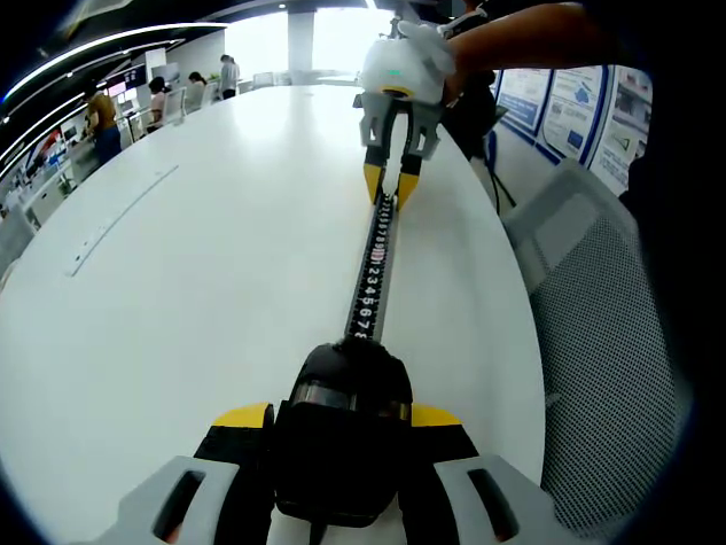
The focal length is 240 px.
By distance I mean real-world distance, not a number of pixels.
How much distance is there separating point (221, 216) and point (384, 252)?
0.630 feet

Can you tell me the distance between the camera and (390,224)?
9.84 inches

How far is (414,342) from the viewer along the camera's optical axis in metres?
0.176

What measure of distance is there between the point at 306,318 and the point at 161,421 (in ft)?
0.467

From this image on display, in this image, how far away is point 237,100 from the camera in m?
0.891

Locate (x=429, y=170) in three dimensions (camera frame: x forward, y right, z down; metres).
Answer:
(0.389, 0.117, -0.179)

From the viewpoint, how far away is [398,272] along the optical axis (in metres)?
0.220

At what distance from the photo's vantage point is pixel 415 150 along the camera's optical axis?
232 millimetres

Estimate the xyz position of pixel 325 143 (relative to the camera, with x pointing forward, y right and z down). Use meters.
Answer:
(0.420, -0.069, -0.249)

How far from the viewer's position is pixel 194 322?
0.158 metres

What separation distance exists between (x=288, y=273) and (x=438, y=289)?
13.4cm

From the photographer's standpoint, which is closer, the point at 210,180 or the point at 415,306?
the point at 415,306

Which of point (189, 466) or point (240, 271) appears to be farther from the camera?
point (240, 271)

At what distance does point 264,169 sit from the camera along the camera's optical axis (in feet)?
1.085

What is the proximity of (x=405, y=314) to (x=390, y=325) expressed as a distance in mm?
16

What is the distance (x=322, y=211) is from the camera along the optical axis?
0.267m

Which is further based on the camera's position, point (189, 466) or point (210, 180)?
point (210, 180)
